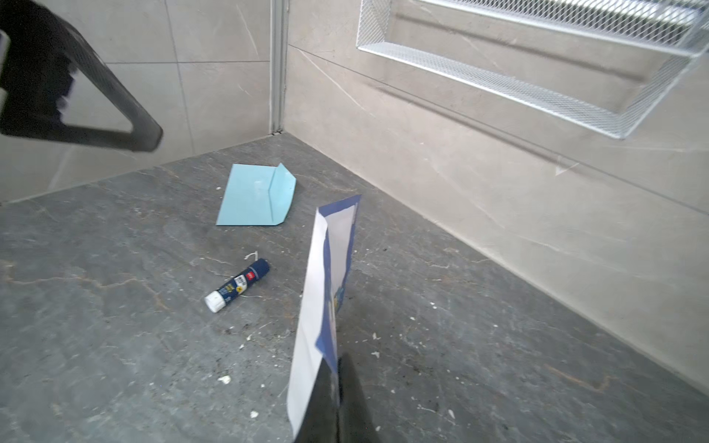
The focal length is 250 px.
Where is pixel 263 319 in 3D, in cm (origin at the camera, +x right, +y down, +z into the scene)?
(-10.9, 13.3, 36.1)

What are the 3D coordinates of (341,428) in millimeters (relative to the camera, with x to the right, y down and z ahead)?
(1, 47, 61)

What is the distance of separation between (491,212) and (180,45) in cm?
78.8

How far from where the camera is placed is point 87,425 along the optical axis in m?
0.25

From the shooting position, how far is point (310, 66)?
71.3cm

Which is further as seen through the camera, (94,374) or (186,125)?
(186,125)

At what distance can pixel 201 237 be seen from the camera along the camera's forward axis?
0.45 meters

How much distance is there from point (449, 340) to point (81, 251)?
23.30 inches

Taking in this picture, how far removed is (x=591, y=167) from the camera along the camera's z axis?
16.66 inches

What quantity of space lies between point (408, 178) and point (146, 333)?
0.59 meters

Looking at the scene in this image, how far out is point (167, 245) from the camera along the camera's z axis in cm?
42.4

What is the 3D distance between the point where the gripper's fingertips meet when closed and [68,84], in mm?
205

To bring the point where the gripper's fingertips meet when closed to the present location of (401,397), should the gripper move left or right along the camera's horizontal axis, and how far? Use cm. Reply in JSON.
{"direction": "right", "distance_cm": 8.2}

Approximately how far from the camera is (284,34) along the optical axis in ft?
2.36

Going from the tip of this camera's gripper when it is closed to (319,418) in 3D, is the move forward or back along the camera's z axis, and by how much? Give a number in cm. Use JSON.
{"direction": "back", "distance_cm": 3.1}

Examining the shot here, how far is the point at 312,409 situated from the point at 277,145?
755mm

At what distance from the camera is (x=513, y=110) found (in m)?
0.46

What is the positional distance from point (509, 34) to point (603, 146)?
233 mm

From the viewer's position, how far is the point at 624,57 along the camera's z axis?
360mm

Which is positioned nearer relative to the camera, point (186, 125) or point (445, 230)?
point (445, 230)

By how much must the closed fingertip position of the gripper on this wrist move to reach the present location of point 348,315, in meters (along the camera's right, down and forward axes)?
(0.016, 0.088, 0.295)

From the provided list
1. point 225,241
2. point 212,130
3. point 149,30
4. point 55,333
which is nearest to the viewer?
point 55,333

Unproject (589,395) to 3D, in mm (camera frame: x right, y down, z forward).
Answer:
(374, 243, 371)

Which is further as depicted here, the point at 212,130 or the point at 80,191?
the point at 212,130

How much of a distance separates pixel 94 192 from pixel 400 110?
65.9 centimetres

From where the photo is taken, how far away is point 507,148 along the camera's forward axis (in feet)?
1.59

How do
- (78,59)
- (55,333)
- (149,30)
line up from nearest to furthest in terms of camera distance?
1. (78,59)
2. (55,333)
3. (149,30)
